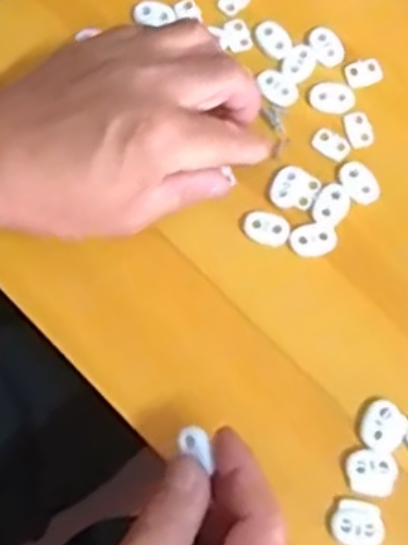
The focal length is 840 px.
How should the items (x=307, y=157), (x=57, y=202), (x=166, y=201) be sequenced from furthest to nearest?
(x=307, y=157)
(x=166, y=201)
(x=57, y=202)

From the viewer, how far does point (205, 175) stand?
0.39 m

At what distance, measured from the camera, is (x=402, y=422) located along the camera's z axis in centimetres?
39.4

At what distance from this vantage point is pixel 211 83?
0.37 meters

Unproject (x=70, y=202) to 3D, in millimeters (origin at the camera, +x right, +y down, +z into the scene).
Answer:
(-56, -29, 352)

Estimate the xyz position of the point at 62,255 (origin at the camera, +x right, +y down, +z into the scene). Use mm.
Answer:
(-71, -9, 418)

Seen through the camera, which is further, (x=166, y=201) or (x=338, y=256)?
(x=338, y=256)

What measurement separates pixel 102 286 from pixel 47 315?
0.03 metres

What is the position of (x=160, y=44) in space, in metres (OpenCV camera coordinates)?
(-0.019, -0.103, 0.371)

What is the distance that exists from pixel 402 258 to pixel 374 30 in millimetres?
132

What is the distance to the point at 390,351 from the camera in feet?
1.39

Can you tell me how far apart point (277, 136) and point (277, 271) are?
6.9 cm

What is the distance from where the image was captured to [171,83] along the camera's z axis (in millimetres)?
359

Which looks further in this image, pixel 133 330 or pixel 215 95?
pixel 133 330

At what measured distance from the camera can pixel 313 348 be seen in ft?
1.39

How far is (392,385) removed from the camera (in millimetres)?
418

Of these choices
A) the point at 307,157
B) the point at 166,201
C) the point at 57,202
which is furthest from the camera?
the point at 307,157

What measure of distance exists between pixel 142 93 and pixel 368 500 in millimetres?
204

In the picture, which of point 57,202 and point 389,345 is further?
point 389,345

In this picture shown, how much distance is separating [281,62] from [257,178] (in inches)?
2.65

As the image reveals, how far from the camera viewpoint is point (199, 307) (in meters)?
0.42

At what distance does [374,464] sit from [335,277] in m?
0.09

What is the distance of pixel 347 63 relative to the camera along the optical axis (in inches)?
17.44
